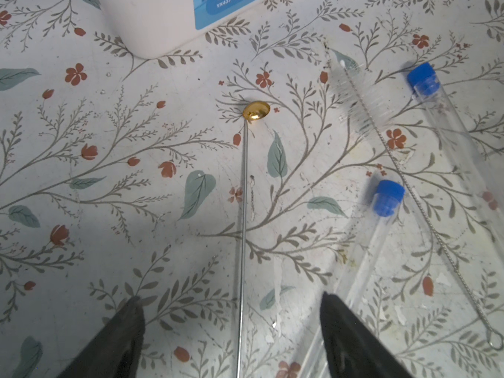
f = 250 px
Question: One person says the blue-capped test tube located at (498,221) is left of the cap located at (389,191) in the camera view; another says right. Which word did the mistaken person use: left or right?
Answer: Left

Question: If the gripper moved a little to the left in this view, would it get closer to the blue-capped test tube?
Answer: No

Question: Which way, right or left, is the wrong direction to pan the camera to centre the cap located at (389,191)?
Answer: Left

